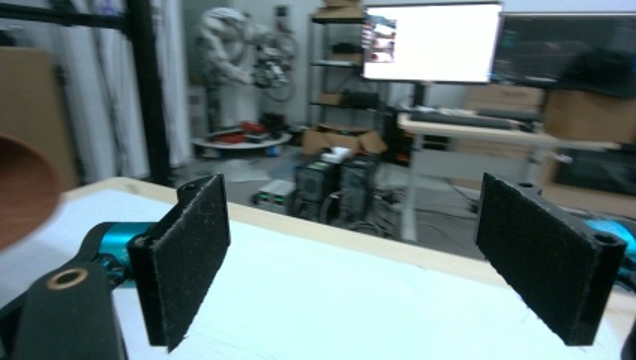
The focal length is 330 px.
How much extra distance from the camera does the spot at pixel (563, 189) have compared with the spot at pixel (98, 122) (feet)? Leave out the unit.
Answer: 1.4
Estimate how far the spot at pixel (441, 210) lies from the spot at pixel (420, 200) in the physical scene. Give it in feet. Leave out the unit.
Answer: 0.6
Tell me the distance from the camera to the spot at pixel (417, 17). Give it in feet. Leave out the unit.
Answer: 5.2
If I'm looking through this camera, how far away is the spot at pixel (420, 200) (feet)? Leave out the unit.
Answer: 7.9
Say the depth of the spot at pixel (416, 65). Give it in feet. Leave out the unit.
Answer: 5.5
